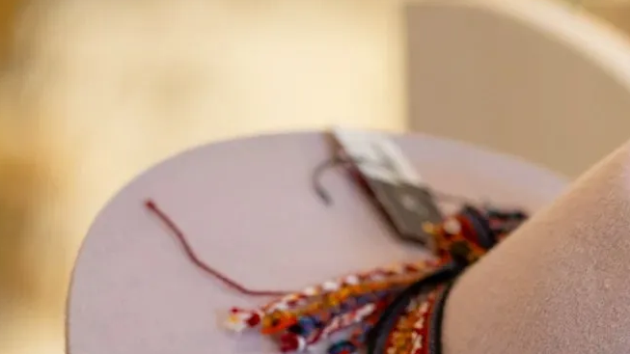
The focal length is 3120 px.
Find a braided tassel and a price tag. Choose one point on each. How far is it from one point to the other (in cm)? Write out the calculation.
Braided tassel: pixel (369, 289), depth ≈ 92.9 cm
Price tag: pixel (390, 181), depth ≈ 98.8 cm
Difference in the image plane ≈ 3.6 cm
Depth difference = 98.8 - 92.9 = 5.9 cm
Total distance = √(difference in the image plane² + depth difference²) = √(3.6² + 5.9²) = 6.9 cm
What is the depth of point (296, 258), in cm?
95.0
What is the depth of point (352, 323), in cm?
91.8
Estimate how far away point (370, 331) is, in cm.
92.9
